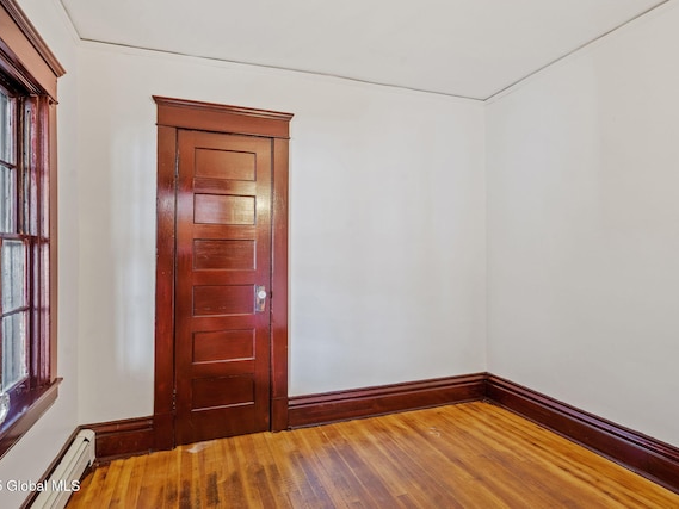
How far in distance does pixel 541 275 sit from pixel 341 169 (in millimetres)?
1766

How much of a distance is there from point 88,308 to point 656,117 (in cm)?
367

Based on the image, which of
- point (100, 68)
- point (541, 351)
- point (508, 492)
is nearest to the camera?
point (508, 492)

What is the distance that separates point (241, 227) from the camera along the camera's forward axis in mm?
2907

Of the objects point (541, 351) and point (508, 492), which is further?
point (541, 351)

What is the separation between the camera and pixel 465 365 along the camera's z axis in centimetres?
356

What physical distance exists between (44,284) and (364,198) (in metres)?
2.17

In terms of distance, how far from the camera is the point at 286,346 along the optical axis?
3.01 metres

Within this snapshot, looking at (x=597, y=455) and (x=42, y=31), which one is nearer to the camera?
(x=42, y=31)

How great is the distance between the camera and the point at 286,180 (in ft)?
9.82

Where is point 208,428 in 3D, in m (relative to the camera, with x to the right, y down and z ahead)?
(-0.93, 1.23, 2.80)

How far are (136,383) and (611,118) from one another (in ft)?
11.7

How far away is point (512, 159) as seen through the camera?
132 inches

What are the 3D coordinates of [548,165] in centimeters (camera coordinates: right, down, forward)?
(158, -68, 300)

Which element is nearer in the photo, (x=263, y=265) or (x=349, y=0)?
(x=349, y=0)

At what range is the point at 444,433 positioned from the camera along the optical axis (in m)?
2.90

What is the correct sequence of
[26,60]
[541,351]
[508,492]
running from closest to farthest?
[26,60]
[508,492]
[541,351]

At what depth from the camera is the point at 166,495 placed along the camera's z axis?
216 cm

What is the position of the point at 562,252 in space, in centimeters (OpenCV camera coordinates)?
(163, -2, 290)

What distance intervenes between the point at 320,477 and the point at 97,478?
51.5 inches

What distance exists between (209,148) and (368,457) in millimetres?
2358

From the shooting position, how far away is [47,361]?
2.02 meters

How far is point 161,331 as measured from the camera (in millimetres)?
2705
